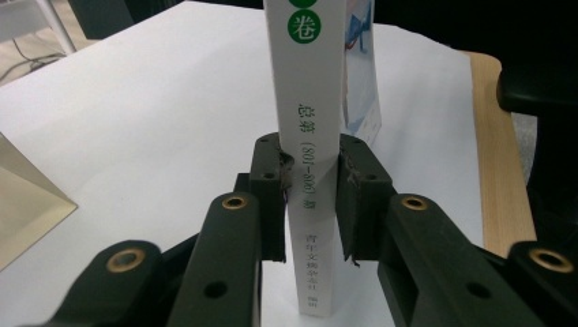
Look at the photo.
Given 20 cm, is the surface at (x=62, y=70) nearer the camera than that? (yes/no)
No.
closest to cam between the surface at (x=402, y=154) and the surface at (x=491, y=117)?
surface at (x=402, y=154)
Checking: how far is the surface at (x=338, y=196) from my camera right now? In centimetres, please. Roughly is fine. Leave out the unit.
10
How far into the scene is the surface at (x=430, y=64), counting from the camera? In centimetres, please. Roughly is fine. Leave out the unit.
37
